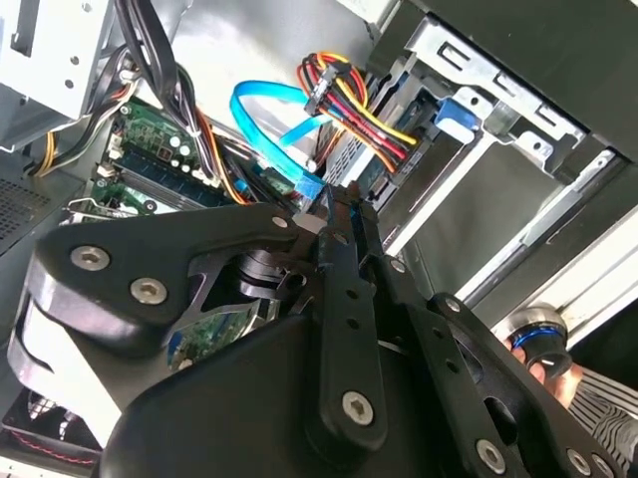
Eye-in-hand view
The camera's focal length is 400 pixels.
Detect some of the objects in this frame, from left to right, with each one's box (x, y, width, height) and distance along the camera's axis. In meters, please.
1. black cable bundle: [90, 45, 38, 67]; 0.225 m
2. green circuit board: [91, 179, 84, 37]; 0.340 m
3. black cable bundle: [116, 0, 133, 204]; 0.181 m
4. green circuit board: [120, 101, 78, 65]; 0.310 m
5. green circuit board: [168, 310, 85, 61]; 0.442 m

